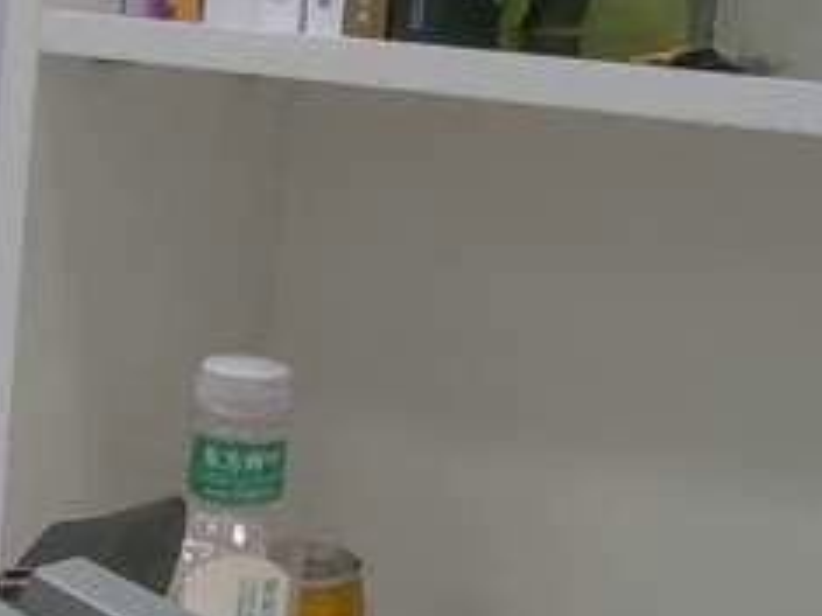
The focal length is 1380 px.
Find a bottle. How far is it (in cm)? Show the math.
Location: (243, 397)
Opposite edges: (190, 495), (281, 495)
Span in the image = 281 - 190 = 91 px
Physical span ≈ 3.9 cm
Depth = focal length * physical span / span in the image = 1380 * 3.9 / 91 = 59.1 cm
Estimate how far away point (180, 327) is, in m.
0.726
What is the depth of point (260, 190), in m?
0.791
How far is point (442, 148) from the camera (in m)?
0.775
